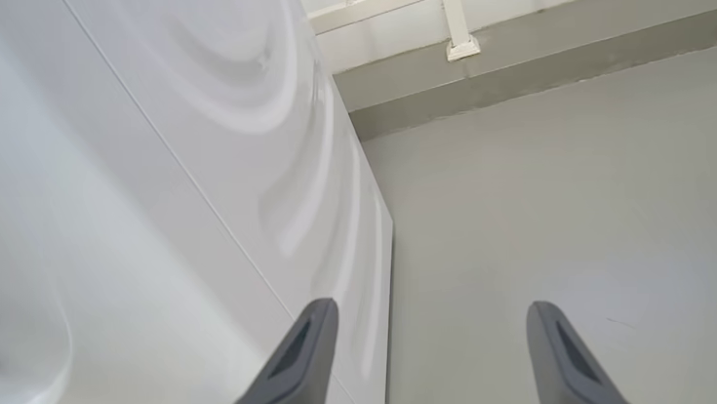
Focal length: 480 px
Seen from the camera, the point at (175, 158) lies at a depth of 0.26 m.
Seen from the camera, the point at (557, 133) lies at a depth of 0.69 m.
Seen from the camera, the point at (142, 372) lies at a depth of 0.30 m.
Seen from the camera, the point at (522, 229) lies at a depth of 0.57 m.
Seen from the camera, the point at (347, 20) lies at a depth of 0.84 m.
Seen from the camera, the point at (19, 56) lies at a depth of 0.19 m.
